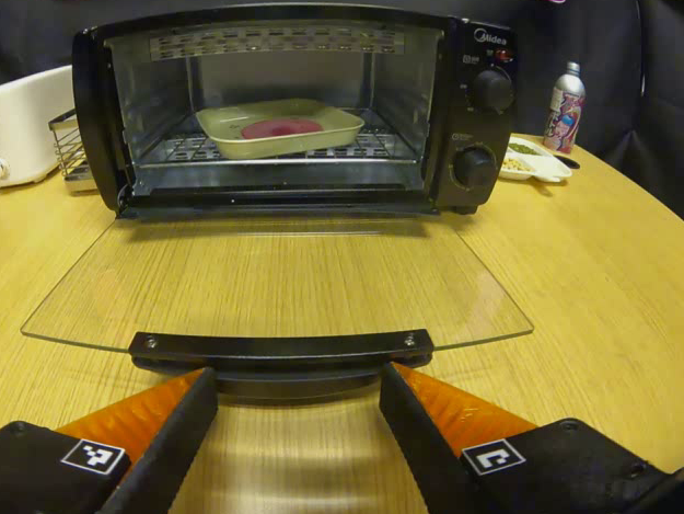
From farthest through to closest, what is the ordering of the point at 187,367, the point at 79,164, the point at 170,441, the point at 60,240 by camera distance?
the point at 79,164 → the point at 60,240 → the point at 187,367 → the point at 170,441

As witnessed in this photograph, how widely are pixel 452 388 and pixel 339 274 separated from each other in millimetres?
133

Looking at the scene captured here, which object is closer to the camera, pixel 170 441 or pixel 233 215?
pixel 170 441

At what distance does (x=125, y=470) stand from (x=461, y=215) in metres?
0.320

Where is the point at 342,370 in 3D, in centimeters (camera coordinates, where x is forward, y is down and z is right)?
(15.2, 5.9, 0.1)

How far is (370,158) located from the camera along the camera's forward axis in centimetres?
29.5

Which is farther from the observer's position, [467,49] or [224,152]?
[224,152]

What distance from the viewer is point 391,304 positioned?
0.221m

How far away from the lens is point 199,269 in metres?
0.235

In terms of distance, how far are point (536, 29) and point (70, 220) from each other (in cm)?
89.7

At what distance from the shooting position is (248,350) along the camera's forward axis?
0.145 meters

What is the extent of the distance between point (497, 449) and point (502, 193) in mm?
343

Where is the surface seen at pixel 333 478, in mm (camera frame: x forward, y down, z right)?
(128, 113, 0)

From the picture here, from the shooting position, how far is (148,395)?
0.360 feet

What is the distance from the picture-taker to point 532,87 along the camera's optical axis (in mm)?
600

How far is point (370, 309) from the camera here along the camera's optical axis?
21.7 centimetres

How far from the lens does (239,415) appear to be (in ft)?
0.494

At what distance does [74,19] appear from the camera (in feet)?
1.166

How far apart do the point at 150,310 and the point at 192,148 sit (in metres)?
0.181

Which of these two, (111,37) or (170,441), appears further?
(111,37)

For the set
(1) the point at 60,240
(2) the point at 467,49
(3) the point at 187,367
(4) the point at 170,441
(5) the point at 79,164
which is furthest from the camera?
(5) the point at 79,164

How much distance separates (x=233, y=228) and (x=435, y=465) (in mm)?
246

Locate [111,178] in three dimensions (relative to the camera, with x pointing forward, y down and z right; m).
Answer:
(0.229, -0.069, -0.184)
